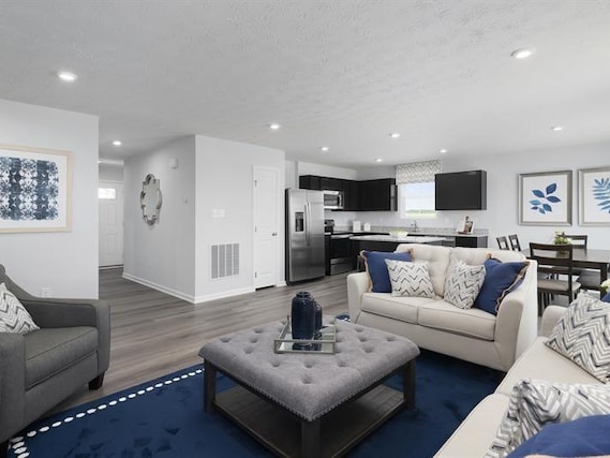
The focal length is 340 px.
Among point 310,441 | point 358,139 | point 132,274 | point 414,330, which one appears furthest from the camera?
point 132,274

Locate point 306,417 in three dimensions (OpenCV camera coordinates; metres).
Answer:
(0.01, 0.85, 1.55)

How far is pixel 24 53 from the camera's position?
255 centimetres

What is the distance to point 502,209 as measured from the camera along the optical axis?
635 cm

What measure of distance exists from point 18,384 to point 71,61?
89.4 inches

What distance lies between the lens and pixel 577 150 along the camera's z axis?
556cm

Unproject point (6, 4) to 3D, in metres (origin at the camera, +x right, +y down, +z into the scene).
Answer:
(-1.67, -1.26, 1.97)

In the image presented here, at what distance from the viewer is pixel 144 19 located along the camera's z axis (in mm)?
2113

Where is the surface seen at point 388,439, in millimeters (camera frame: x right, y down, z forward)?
(468, 1171, 1909)

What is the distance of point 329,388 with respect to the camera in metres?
1.63

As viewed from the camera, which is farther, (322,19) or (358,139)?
(358,139)

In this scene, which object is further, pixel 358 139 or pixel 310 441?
pixel 358 139

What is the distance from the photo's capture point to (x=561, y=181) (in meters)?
5.68

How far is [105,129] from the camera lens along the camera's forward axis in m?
4.64

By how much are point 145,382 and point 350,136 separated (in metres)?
3.94

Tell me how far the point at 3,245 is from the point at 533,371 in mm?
4595

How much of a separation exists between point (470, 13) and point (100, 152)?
6.36 metres

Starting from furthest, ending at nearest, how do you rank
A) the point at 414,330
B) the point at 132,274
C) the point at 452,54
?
the point at 132,274
the point at 414,330
the point at 452,54

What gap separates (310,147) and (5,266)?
13.9ft

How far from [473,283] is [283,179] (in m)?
4.05

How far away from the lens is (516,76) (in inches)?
113

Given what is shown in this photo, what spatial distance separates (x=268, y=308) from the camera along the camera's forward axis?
15.4ft

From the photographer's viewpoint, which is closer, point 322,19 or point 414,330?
point 322,19
